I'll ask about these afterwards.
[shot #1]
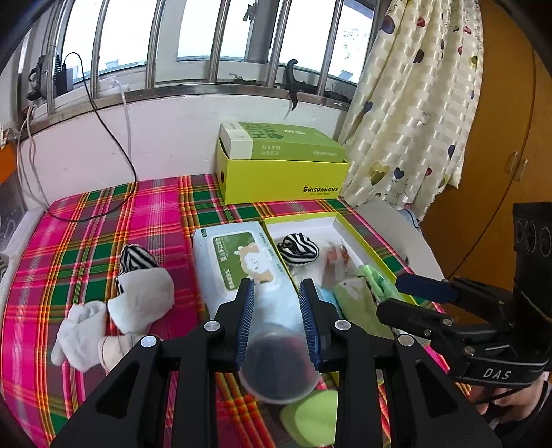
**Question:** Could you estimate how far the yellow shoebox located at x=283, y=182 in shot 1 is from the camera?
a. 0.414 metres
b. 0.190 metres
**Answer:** a

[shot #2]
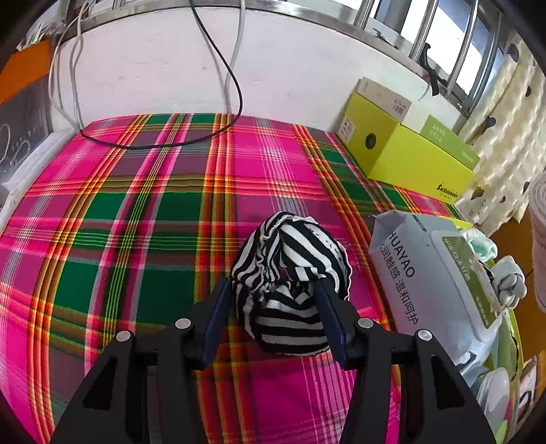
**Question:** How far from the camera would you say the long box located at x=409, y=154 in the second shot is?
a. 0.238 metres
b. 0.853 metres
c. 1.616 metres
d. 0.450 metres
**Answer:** a

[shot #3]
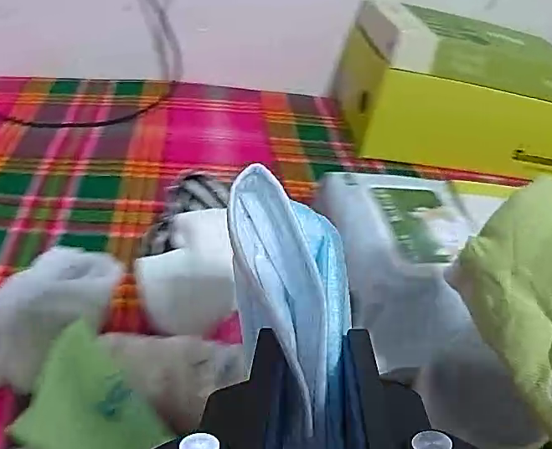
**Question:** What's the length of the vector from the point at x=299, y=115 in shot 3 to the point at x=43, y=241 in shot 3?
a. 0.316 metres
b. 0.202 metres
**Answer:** a

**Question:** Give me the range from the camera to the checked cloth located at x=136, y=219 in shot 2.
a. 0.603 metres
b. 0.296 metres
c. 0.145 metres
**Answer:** c

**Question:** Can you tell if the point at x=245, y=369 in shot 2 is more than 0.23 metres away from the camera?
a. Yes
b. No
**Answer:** b

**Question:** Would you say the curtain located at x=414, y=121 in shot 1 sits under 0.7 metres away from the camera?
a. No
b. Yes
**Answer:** b

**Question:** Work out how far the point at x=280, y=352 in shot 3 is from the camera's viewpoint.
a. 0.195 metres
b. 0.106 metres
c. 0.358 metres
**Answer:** b

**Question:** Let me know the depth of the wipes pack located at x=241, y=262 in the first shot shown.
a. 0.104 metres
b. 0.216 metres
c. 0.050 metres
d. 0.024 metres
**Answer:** b

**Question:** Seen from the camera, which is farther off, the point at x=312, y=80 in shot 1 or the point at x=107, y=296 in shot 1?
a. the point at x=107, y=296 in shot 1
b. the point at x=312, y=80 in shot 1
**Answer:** b

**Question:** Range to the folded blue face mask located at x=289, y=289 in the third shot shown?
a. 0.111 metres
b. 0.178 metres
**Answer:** a

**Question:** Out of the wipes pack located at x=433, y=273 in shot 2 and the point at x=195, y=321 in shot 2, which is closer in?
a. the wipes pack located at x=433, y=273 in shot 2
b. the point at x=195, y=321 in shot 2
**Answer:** b

